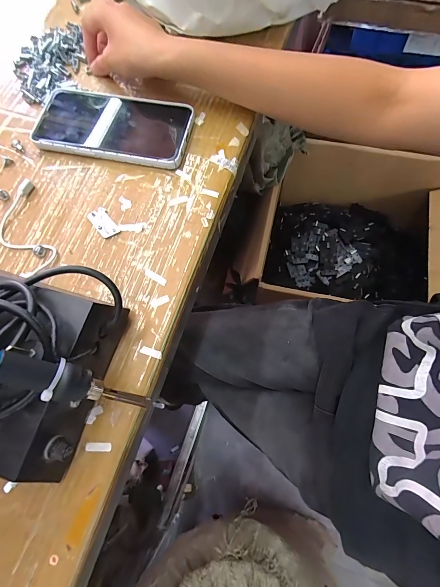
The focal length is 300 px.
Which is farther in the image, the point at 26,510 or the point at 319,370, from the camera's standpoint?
the point at 319,370

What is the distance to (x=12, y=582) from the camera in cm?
20.9

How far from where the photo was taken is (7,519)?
8.70 inches

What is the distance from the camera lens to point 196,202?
0.977 feet

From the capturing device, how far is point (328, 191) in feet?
3.128

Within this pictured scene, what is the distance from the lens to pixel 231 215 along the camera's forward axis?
0.824 m

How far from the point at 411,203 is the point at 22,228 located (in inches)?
38.49

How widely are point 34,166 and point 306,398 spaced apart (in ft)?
1.525

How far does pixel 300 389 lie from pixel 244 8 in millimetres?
487

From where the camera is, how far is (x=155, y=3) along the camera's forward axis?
0.327 meters

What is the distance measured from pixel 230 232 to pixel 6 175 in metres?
0.593

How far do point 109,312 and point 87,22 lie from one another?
0.315 meters

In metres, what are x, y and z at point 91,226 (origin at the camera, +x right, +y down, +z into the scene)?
(-0.126, -0.066, 0.292)

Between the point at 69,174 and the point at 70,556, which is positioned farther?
the point at 69,174

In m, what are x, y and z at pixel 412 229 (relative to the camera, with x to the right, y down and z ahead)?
(0.613, -0.205, 0.945)

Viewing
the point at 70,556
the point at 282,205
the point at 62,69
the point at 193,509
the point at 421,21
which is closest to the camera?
the point at 70,556

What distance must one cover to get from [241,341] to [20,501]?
309mm

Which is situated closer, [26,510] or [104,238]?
[26,510]

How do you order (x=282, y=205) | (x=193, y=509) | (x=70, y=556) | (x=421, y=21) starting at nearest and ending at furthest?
(x=70, y=556) → (x=421, y=21) → (x=193, y=509) → (x=282, y=205)

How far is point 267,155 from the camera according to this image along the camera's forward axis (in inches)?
27.57

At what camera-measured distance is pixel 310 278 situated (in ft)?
2.960

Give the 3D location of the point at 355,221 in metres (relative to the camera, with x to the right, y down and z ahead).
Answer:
(0.418, -0.222, 0.914)

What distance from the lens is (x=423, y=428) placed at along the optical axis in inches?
11.38
